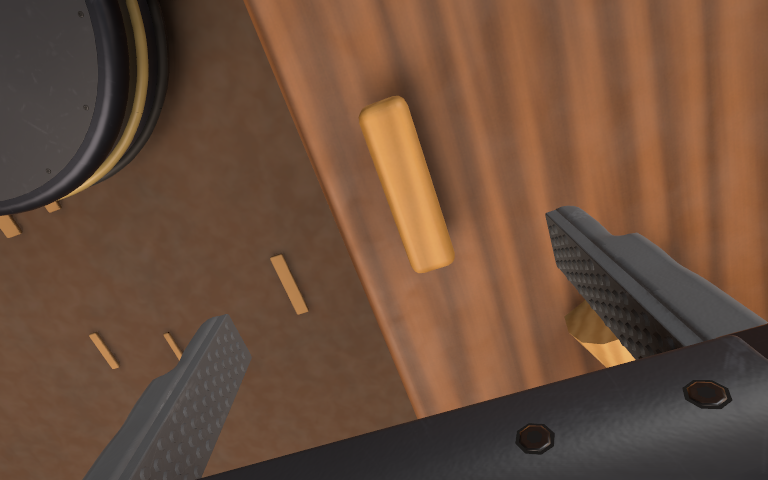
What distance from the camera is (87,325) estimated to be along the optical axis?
114.2 centimetres

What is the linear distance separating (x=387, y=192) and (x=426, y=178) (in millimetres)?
29

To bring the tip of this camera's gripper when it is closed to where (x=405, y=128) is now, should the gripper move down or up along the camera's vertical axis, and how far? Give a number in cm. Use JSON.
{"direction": "up", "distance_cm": 9.1}

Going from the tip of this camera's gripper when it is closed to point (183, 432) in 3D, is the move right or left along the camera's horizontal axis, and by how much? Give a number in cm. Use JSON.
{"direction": "left", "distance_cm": 5.3}

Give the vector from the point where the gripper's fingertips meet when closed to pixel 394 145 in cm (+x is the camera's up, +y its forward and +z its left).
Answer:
(8.1, 15.2, -0.5)

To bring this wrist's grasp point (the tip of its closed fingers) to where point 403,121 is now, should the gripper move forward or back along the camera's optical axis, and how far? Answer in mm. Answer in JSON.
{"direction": "forward", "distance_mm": 146}

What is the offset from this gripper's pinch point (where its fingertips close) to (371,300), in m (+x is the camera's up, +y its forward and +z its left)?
(-0.037, 0.251, 0.013)

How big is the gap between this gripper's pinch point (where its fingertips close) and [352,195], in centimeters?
22.0

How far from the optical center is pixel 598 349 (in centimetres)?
36.7

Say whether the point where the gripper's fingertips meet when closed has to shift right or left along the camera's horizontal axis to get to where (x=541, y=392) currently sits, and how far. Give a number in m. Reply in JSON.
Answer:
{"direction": "right", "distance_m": 0.020}

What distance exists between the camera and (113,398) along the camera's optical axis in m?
1.230

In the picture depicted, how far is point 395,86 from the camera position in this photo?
335mm

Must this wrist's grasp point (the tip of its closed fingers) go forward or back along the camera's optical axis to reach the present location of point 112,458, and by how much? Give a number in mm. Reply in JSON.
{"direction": "back", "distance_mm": 52}

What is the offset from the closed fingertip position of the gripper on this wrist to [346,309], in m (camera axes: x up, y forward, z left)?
(-0.156, 0.972, 0.095)

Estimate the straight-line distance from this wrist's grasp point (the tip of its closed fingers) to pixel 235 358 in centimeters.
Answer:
5.7

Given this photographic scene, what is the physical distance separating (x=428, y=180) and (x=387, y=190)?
3.0 cm

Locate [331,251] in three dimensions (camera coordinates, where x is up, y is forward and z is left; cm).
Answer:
(-2.7, 106.7, 12.3)

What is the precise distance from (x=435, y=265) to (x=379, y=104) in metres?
0.123

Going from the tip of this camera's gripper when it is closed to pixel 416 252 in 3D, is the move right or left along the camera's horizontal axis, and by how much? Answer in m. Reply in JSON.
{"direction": "right", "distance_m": 0.022}

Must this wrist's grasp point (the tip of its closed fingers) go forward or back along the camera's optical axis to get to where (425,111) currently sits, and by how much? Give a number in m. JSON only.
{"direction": "forward", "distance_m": 0.187}
